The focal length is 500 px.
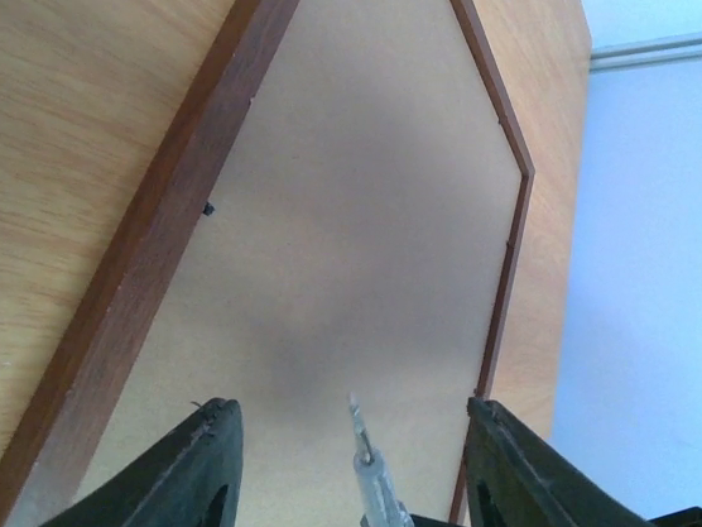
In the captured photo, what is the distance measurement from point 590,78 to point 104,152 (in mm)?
827

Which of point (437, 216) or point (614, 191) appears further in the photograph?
point (614, 191)

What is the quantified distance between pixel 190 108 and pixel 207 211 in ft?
0.113

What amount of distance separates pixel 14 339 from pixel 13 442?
2.7 cm

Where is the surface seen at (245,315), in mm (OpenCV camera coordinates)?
(-40, 20, 189)

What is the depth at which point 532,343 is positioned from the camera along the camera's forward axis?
0.559 metres

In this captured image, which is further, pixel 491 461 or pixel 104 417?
pixel 104 417

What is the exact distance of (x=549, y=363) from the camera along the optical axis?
2.115 ft

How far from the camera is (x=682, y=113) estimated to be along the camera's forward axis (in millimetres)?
704

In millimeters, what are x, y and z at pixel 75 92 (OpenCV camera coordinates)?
(-77, -48, 135)

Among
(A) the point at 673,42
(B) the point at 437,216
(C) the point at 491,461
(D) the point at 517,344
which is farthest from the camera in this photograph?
(A) the point at 673,42

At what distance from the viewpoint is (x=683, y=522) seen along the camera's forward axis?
14.6cm

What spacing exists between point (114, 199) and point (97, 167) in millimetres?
10

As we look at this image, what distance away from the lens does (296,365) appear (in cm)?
21.5

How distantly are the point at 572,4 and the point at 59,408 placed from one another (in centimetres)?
72.1

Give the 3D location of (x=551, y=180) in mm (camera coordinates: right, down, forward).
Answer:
(238, -99, 584)

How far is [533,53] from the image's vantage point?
0.496 meters

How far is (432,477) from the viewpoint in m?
0.344

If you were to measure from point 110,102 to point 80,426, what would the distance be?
9.2 cm

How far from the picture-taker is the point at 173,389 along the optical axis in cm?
16.4

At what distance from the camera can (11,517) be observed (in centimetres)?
12.0

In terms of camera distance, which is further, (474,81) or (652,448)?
(652,448)

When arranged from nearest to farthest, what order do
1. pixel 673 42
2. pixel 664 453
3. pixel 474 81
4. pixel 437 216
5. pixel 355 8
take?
pixel 355 8 → pixel 437 216 → pixel 474 81 → pixel 664 453 → pixel 673 42
